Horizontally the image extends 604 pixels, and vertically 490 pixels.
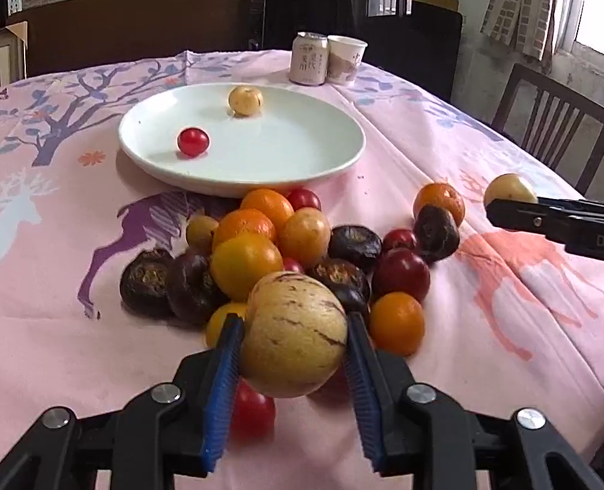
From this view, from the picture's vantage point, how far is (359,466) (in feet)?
0.498

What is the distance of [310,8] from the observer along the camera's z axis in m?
1.161

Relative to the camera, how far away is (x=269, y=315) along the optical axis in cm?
10.8

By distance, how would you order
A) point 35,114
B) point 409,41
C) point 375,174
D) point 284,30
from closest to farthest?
1. point 375,174
2. point 35,114
3. point 284,30
4. point 409,41

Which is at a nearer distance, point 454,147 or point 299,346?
point 299,346

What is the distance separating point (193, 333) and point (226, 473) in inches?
3.39

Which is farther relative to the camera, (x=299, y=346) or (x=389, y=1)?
(x=389, y=1)

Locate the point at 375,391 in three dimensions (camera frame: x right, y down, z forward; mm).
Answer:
(18, 35, 82)

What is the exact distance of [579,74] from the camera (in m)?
1.091

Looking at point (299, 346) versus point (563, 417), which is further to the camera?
point (563, 417)

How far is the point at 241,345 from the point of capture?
11.3cm

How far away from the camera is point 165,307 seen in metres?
0.205

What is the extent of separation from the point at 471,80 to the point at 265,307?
189.8cm

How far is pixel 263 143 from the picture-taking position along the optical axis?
1.290 feet

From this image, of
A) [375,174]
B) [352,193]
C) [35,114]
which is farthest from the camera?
[35,114]

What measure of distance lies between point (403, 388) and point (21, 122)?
22.57 inches

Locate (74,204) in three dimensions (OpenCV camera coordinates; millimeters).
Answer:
(-200, -35, 279)

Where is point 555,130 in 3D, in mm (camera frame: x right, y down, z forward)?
(732, -322, 842)

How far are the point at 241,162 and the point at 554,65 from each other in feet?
5.115

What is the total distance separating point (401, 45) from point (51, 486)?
1.691 metres

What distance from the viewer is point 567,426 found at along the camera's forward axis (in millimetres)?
162

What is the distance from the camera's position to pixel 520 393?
0.184 metres

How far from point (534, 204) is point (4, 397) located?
328 millimetres
